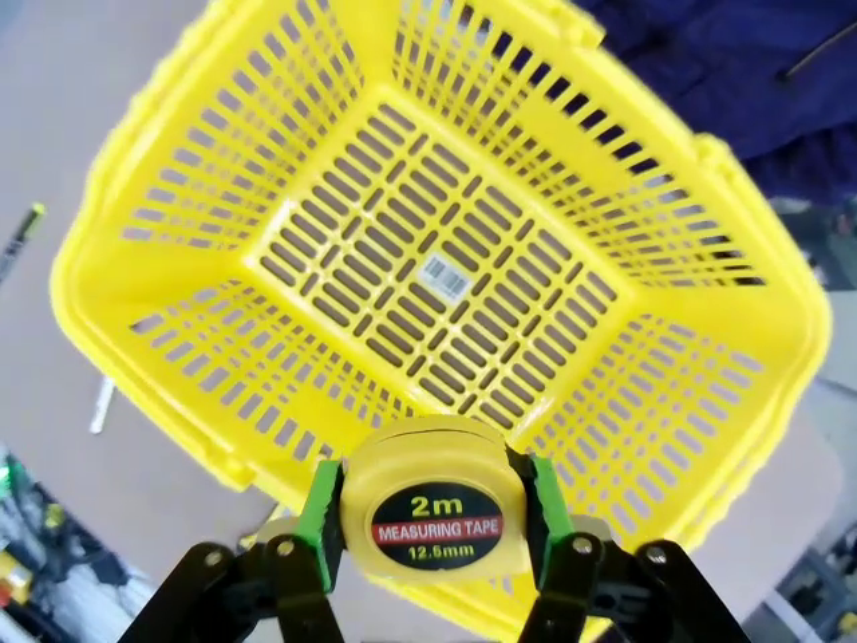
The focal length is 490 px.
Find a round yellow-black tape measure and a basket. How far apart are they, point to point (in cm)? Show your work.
Round yellow-black tape measure: pixel (433, 503), depth ≈ 12.2 cm
Basket: pixel (367, 213), depth ≈ 36.5 cm
Offset across the image ≈ 14.5 cm
Depth offset = 36.5 - 12.2 = 24.3 cm
Distance = √(offset across the image² + depth offset²) = √(14.5² + 24.3²) = 28.3 cm
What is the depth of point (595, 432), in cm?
33.1
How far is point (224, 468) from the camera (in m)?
0.20
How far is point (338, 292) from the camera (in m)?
0.38
